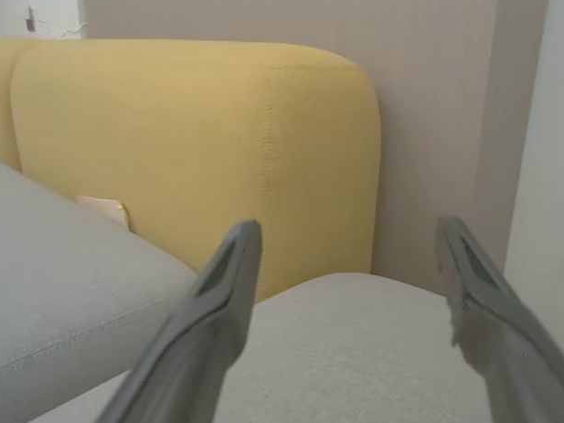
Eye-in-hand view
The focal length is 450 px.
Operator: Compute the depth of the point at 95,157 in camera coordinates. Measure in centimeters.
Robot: 102.3 centimetres
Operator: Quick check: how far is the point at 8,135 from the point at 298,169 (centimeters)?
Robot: 117.9 centimetres
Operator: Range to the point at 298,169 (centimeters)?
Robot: 67.2 centimetres
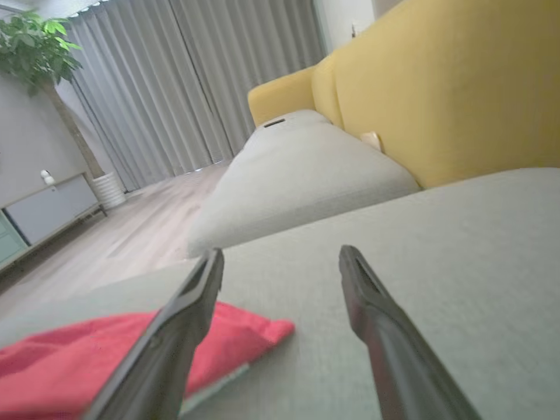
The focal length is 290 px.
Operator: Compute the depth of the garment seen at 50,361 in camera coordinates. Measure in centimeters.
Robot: 21.7 centimetres
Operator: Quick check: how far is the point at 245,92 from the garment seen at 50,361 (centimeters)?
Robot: 364.4 centimetres
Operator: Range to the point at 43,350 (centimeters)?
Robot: 23.5 centimetres
